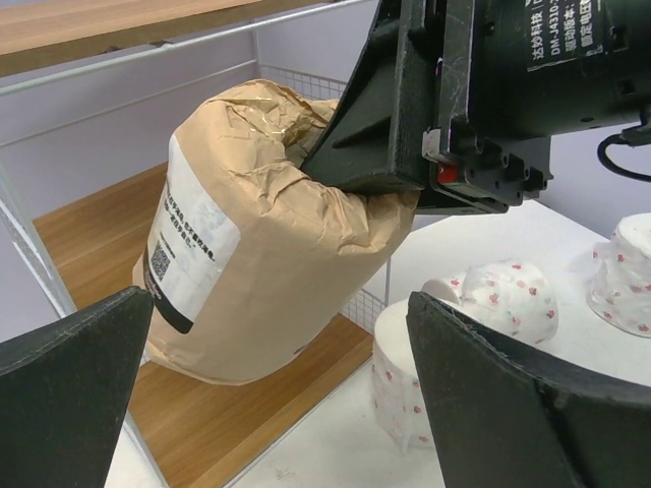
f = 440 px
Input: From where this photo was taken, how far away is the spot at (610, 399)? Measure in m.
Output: ~0.064 meters
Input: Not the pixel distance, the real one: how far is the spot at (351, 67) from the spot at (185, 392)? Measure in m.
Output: ~0.446 meters
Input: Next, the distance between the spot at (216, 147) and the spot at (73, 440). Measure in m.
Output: ~0.111 meters
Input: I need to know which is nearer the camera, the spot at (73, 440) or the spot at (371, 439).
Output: the spot at (73, 440)
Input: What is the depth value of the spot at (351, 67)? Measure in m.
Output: ~0.557 meters
